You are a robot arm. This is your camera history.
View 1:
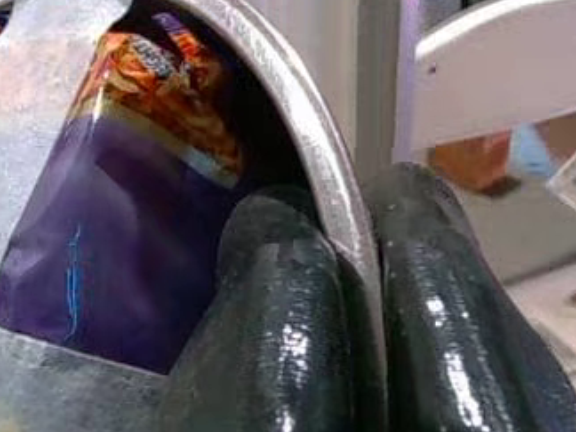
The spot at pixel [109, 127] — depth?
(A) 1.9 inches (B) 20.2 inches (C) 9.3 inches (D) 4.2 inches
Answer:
(D)
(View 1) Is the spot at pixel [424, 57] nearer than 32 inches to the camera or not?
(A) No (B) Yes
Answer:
(B)
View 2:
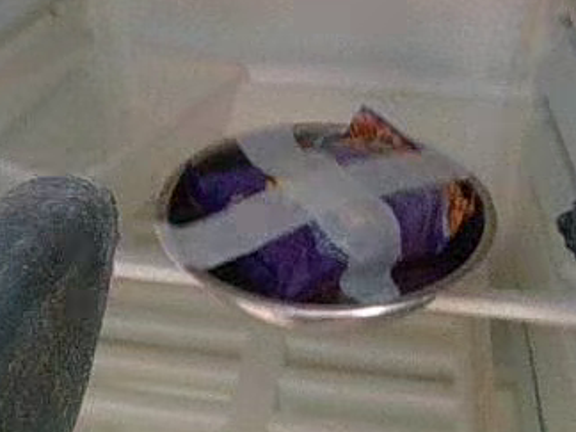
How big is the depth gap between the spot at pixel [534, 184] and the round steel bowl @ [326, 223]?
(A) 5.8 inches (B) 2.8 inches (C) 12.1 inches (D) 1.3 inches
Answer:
(A)
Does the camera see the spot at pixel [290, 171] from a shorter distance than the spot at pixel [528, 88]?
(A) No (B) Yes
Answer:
(B)
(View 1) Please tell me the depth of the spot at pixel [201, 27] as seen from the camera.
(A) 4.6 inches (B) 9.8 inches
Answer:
(A)
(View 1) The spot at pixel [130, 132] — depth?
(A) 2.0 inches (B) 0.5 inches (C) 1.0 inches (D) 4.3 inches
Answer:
(D)
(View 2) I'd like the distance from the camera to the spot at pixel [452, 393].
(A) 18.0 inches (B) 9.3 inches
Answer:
(A)
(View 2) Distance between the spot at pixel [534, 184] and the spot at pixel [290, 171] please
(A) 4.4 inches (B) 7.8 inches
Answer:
(B)
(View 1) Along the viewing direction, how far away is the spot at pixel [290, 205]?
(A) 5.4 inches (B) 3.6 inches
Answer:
(B)
